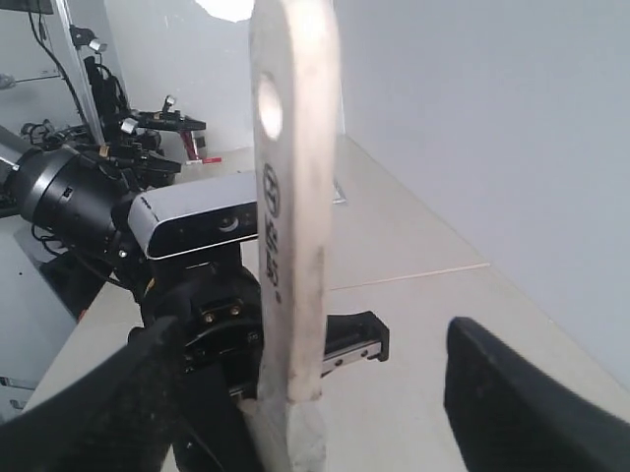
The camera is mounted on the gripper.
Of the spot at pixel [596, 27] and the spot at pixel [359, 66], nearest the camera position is the spot at pixel [596, 27].
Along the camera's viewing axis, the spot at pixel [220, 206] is 0.23 m out.
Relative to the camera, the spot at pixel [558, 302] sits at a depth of 0.64 m.
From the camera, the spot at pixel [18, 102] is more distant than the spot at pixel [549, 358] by 2.51 m.
